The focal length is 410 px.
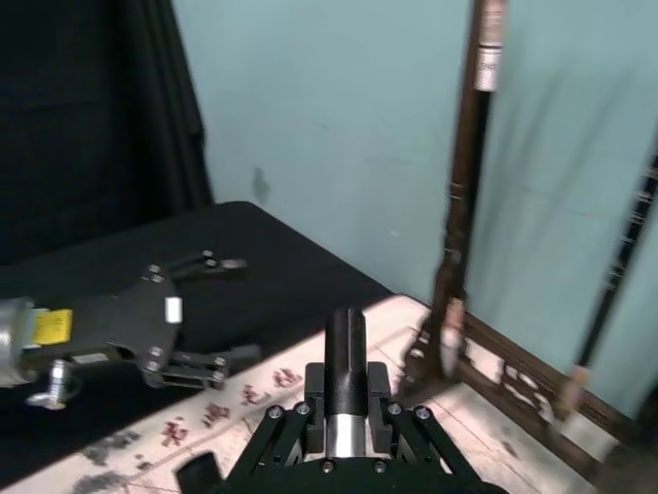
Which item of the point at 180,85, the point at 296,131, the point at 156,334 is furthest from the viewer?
the point at 180,85

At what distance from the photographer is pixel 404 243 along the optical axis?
47.7 cm

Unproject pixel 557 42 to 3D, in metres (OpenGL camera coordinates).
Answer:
(0.162, 0.143, -0.281)

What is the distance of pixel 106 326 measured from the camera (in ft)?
0.886

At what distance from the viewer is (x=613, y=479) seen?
0.656ft

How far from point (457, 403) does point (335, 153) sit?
32.7 cm

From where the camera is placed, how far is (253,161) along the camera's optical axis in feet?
2.363

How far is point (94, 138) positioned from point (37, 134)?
95 mm

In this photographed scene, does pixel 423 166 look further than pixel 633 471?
Yes

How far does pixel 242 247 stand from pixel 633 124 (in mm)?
496

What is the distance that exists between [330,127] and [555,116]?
28.0cm

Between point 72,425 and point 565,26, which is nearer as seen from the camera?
point 565,26

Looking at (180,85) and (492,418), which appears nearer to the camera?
(492,418)

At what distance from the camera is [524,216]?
1.129ft

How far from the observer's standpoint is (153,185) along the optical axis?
92.1cm

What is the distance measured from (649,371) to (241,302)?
403mm

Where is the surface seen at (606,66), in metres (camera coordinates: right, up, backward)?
(0.184, 0.119, -0.264)

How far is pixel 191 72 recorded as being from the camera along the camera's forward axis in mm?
809

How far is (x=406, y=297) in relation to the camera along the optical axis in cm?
49.0

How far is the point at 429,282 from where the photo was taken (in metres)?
0.464

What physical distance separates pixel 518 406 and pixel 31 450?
39.1 cm

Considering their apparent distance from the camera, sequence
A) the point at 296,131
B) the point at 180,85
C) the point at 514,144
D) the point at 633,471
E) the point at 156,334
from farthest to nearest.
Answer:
the point at 180,85
the point at 296,131
the point at 514,144
the point at 156,334
the point at 633,471

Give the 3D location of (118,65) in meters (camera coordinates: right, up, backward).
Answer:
(-0.413, 0.362, -0.799)
